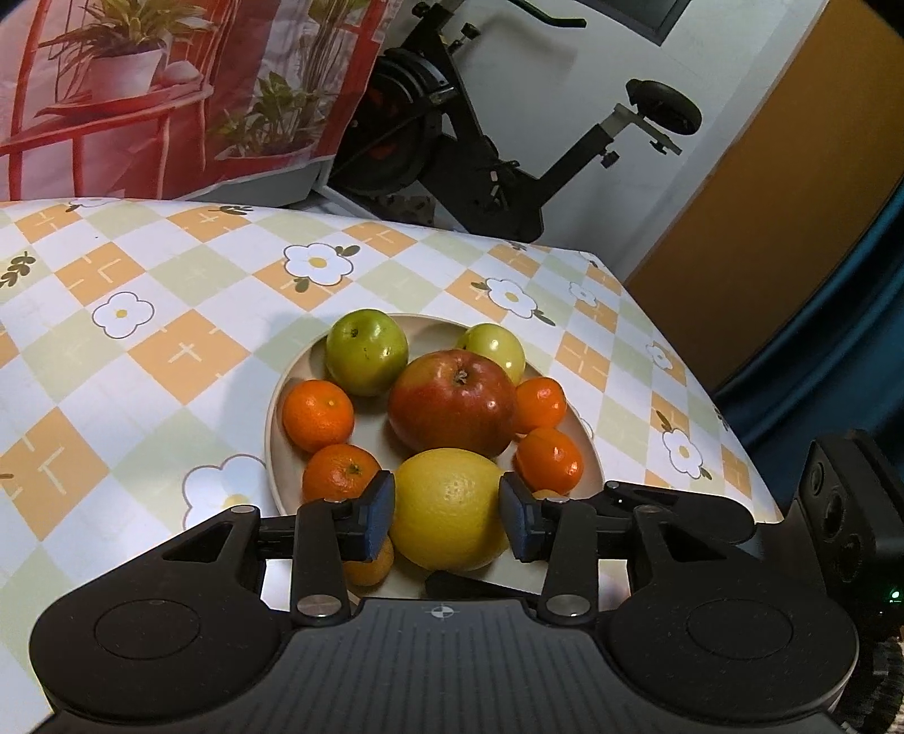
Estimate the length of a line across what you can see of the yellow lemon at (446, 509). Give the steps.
True span: about 4.8 cm
Edge pixels: (443, 448), (451, 572)
Span in the image = sqrt((451 - 443)^2 + (572 - 448)^2) = 124 px
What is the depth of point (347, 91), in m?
0.914
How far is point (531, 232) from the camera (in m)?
1.161
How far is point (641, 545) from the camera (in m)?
0.076
